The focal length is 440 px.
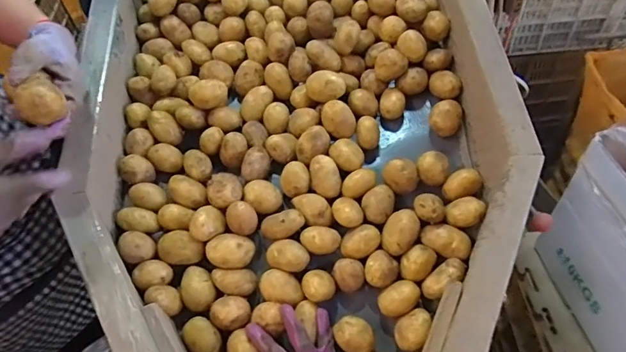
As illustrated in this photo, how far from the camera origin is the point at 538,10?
1227 mm

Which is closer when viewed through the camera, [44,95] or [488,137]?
[44,95]

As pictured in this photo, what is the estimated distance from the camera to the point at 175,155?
2.120ft

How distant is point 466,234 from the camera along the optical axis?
58.5 centimetres

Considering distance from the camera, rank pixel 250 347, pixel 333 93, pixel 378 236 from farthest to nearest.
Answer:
pixel 333 93
pixel 378 236
pixel 250 347

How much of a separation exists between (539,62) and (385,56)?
875 millimetres

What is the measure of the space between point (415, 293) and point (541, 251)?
16.34 inches

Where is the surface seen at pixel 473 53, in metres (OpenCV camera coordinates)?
(0.229, -0.174, 0.629)

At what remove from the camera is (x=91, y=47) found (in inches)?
25.41

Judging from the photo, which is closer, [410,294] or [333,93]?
[410,294]

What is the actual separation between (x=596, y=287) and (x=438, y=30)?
47.4cm

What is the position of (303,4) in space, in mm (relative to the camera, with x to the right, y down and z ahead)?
(-17, -287, 740)

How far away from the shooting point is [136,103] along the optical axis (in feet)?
2.213

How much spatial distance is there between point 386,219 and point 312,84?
0.754 ft

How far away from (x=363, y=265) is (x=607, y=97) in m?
0.914

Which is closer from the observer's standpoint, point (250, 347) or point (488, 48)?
point (250, 347)

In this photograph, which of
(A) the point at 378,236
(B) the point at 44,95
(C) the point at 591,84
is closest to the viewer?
(B) the point at 44,95

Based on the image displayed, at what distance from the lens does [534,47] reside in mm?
1293

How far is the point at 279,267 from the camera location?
56.9 centimetres

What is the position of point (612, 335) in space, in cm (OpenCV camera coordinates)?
(46.1, 24.6, 68.2)

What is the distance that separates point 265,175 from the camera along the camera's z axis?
63.4 cm

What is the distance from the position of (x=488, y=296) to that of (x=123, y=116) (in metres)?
0.557

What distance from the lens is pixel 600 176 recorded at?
0.632m
